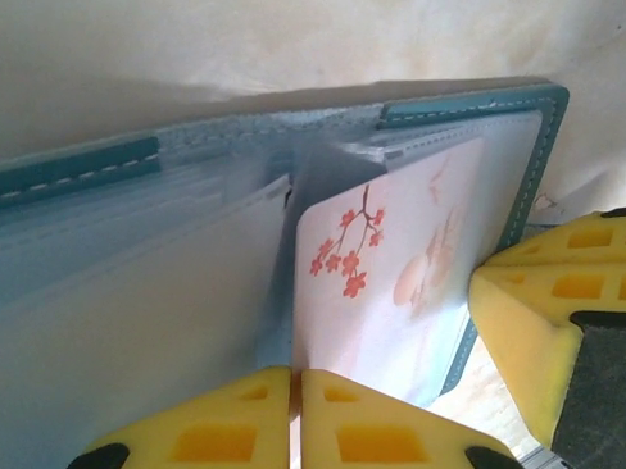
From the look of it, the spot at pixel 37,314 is 2.8 in from the camera.
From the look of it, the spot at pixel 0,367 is 2.8 in from the camera.
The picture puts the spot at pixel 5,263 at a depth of 2.5 in.
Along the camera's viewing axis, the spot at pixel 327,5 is 3.1 in out.
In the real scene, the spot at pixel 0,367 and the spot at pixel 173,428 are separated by 1.1 in, point to point.
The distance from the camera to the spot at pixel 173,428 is 2.7 in.
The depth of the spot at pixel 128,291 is 3.0 in.
